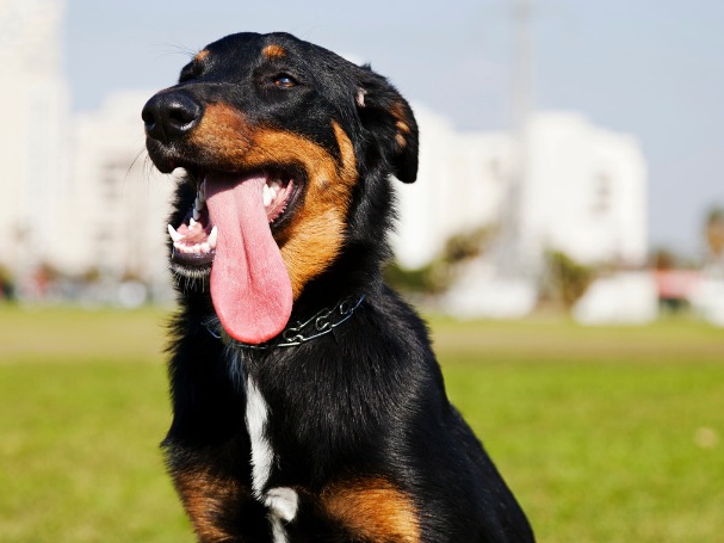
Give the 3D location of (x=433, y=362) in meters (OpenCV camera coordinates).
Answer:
(0.27, 0.34, 4.07)

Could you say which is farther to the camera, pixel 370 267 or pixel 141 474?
pixel 141 474

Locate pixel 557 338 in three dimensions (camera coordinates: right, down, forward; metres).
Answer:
(6.03, 2.06, 33.66)

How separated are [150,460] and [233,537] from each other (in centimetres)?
558

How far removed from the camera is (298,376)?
3843 millimetres

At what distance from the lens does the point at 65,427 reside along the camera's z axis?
441 inches

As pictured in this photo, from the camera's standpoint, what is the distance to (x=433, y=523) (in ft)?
12.0

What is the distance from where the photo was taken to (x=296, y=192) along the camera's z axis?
13.0ft

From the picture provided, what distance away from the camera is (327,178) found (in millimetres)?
3975

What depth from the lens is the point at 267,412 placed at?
3.82m

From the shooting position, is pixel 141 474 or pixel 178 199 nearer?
pixel 178 199

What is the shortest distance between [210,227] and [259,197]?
0.68ft

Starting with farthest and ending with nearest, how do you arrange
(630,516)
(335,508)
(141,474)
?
1. (141,474)
2. (630,516)
3. (335,508)

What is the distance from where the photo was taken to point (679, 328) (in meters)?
44.4

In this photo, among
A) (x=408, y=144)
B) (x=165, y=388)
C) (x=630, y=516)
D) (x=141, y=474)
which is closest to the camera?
(x=408, y=144)

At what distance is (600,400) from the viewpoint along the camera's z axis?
13827 millimetres

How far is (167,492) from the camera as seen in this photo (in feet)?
25.8

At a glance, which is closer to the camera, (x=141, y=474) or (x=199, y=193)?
(x=199, y=193)

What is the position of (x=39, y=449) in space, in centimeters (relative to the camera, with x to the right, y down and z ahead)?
(-287, 158, 977)

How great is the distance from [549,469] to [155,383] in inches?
345

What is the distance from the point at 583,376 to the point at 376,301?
13795mm

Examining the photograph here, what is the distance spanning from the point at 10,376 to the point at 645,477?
1155 cm

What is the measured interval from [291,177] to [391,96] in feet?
2.19
